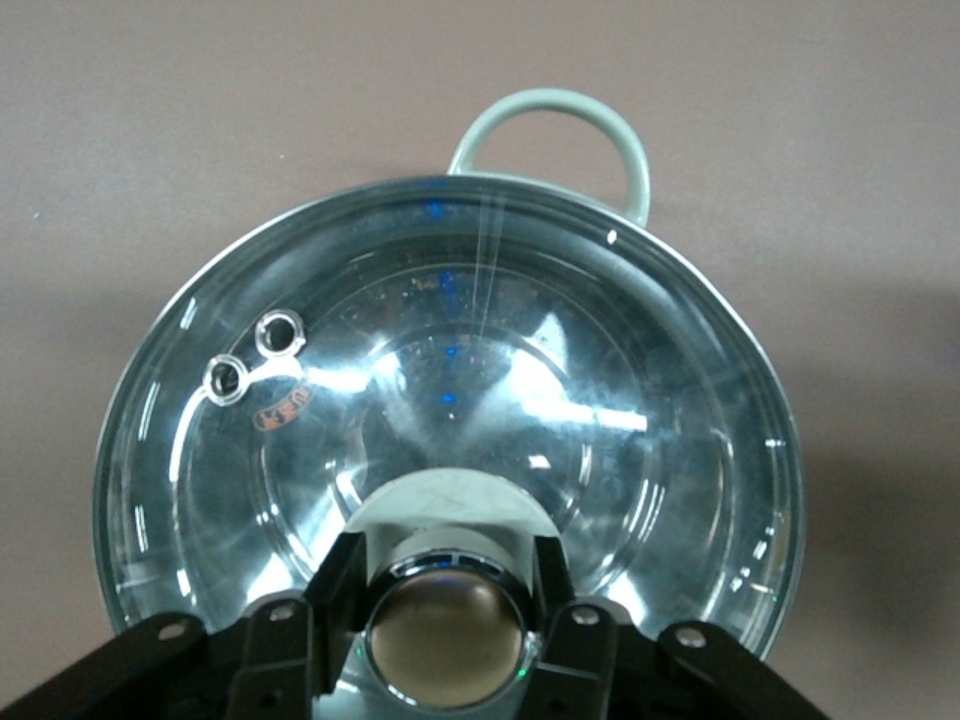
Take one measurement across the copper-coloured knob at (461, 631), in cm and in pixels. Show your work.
Real size ~ 3.6 cm
Opposite edges: (379, 673), (510, 607)
Apparent size = sqrt((510 - 379)**2 + (673 - 607)**2) = 147 px
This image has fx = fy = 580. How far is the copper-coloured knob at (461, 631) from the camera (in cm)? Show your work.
Distance from the camera = focal length * real size / apparent size = 580 * 3.6 / 147 = 14.2 cm
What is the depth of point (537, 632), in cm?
14.5
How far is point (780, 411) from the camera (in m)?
0.198
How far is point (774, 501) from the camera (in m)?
0.205
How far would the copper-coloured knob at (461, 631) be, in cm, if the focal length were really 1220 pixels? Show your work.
Distance from the camera = focal length * real size / apparent size = 1220 * 3.6 / 147 = 29.9 cm
